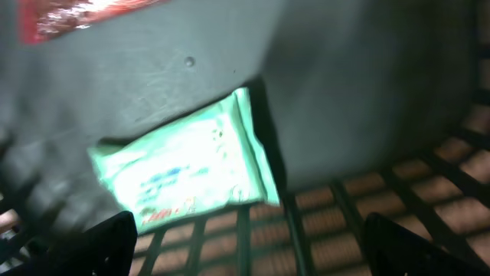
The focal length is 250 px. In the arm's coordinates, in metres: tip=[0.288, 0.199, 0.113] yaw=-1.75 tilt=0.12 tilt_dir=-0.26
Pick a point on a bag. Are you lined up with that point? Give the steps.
Bag: at (193, 169)
Going straight down, the gripper lands at: (244, 149)
Gap right in the image ≈ -0.036 m
Gap up in the image ≈ -0.016 m
Image right, in the arm's axes = (cos(yaw), sin(yaw)) = (cos(-1.75), sin(-1.75)) = (-0.178, -0.984)
Image up, in the arm's axes = (-sin(yaw), cos(yaw)) = (0.984, -0.178)
Move = gap right * image right + gap up * image up = -0.036 * (-0.178, -0.984) + (-0.016) * (0.984, -0.178) = (-0.009, 0.038) m
Goal = tip + move = (0.288, 0.199) + (-0.009, 0.038) = (0.279, 0.237) m
Length of the move = sqrt((-0.009)^2 + 0.038^2) = 0.039 m
Lined up (within 0.02 m)? 0.039 >= 0.02, so no
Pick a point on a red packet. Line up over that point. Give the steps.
Red packet: at (51, 18)
Going straight down, the gripper lands at: (244, 149)
Gap right in the image ≈ -0.120 m
Gap up in the image ≈ 0.082 m
Image right, in the arm's axes = (cos(yaw), sin(yaw)) = (cos(-1.75), sin(-1.75)) = (-0.178, -0.984)
Image up, in the arm's axes = (-sin(yaw), cos(yaw)) = (0.984, -0.178)
Move = gap right * image right + gap up * image up = -0.120 * (-0.178, -0.984) + 0.082 * (0.984, -0.178) = (0.102, 0.103) m
Goal = tip + move = (0.288, 0.199) + (0.102, 0.103) = (0.390, 0.302) m
Length of the move = sqrt(0.102^2 + 0.103^2) = 0.145 m
Already lined up (within 0.02 m)? 0.145 >= 0.02, so no
